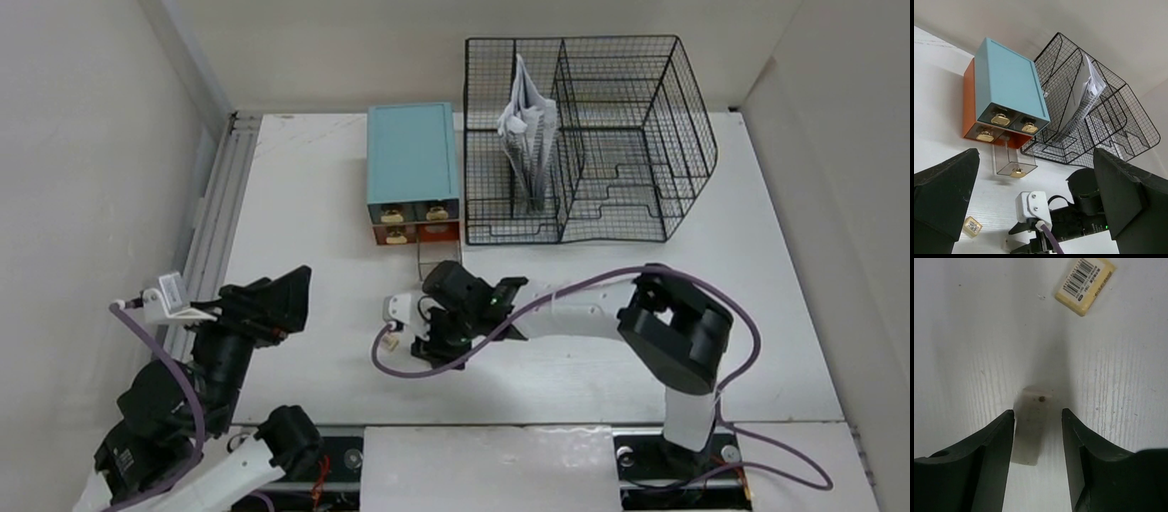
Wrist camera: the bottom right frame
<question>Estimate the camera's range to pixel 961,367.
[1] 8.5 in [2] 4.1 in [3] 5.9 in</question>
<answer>[3]</answer>
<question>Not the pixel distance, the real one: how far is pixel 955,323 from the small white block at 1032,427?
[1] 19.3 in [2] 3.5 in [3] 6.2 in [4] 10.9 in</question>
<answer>[2]</answer>
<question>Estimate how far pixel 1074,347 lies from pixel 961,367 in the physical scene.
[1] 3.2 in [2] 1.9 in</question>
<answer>[1]</answer>
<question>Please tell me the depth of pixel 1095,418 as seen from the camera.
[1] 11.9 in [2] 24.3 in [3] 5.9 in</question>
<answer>[3]</answer>
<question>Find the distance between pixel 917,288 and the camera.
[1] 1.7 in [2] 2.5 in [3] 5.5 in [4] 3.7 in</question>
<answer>[3]</answer>
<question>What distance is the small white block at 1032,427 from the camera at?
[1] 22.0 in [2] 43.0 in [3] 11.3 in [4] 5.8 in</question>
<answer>[4]</answer>
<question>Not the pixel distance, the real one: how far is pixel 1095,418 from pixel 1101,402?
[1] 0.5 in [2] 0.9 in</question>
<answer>[1]</answer>
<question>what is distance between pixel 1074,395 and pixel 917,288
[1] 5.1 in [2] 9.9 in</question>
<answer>[1]</answer>
